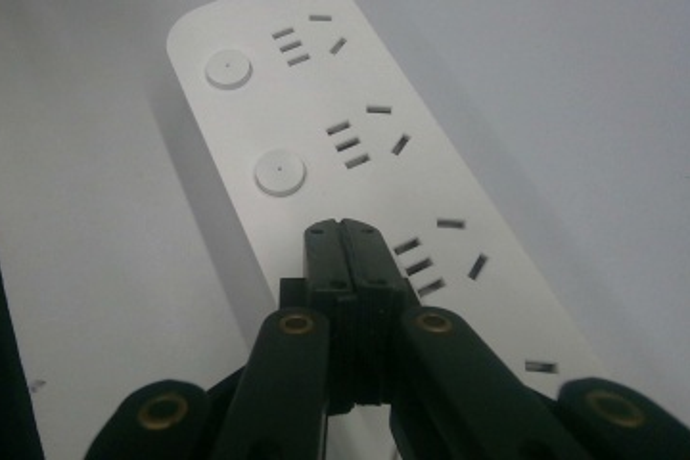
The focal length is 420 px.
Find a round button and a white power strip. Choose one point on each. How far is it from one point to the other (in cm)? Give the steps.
Round button: at (229, 71), depth ≈ 13.5 cm
White power strip: at (330, 148), depth ≈ 12.6 cm
Gap in the image plane ≈ 4.2 cm
Depth gap = 13.5 - 12.6 = 0.9 cm
Total distance = sqrt(gap in the image plane^2 + depth gap^2) = sqrt(4.2^2 + 0.9^2) = 4.3 cm
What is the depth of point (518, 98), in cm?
16.8
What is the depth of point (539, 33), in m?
0.18
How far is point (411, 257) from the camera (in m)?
0.11
